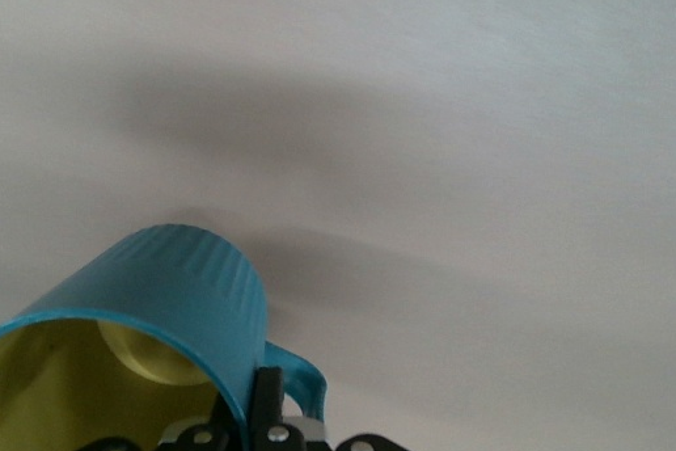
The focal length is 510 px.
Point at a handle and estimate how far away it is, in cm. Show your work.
Position in the image: (304, 384)
Opposite edges: (270, 342), (323, 406)
Size in pixels = sqrt((323 - 270)^2 + (406 - 342)^2) = 83 px
Real size: about 3.0 cm
Depth = focal length * real size / size in pixels = 510 * 3.0 / 83 = 18.4 cm
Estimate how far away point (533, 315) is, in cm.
23.4
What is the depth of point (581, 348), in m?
0.235
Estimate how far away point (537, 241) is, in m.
0.225
